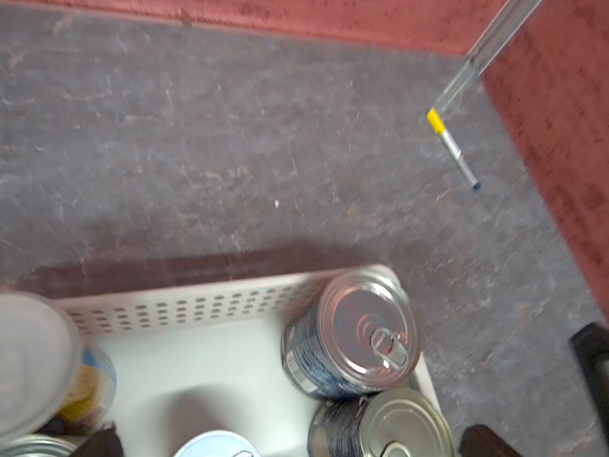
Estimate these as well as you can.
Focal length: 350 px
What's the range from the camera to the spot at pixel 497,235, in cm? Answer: 52.9 centimetres or so.
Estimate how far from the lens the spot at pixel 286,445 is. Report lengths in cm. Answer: Maybe 31.1 centimetres.
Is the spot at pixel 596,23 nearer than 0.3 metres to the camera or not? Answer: no
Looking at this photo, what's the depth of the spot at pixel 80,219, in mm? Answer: It's 344 millimetres away.
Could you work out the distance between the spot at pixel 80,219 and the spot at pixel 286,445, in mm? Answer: I'd say 285 millimetres.
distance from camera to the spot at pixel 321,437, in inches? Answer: It's about 11.2 inches away.
